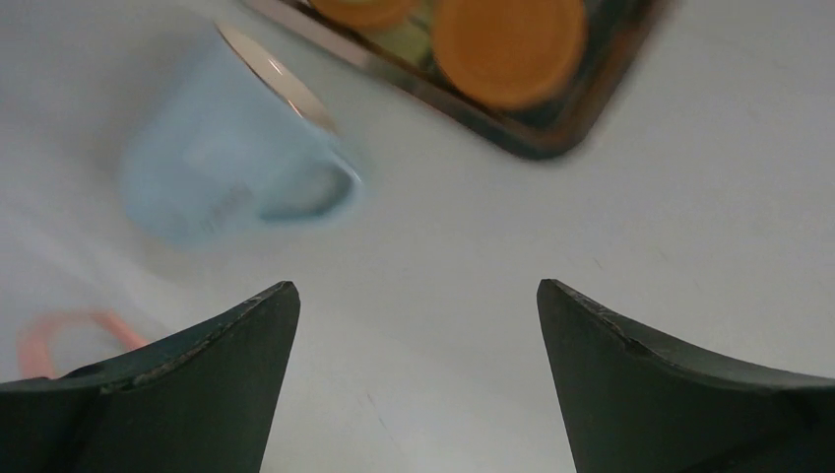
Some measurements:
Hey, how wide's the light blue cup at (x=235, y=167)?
~0.126 metres
